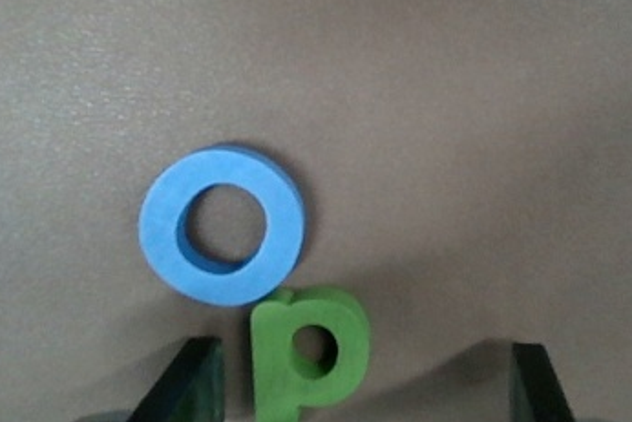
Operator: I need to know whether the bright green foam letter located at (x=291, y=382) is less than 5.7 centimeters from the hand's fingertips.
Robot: Yes
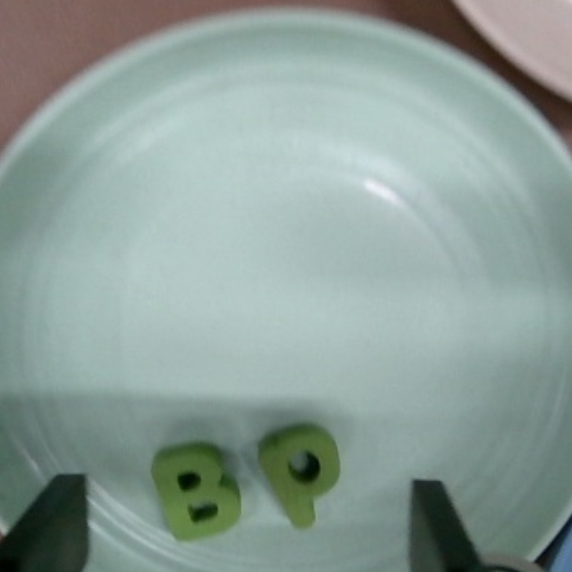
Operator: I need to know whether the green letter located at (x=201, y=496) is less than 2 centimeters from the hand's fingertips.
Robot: No
